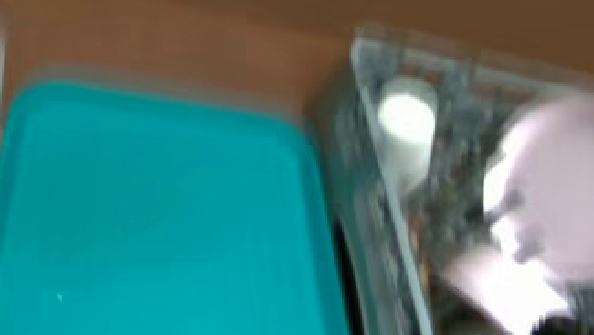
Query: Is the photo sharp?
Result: No, the photo is blurry.
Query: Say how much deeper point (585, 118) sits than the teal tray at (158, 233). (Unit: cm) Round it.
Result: 11 cm.
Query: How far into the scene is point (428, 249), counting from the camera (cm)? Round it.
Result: 62 cm.
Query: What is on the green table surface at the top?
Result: The surface at the top is brown, not green, and nothing can be made out lying on its top edge.
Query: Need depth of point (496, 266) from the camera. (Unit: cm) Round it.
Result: 50 cm.
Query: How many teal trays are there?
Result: One teal tray.
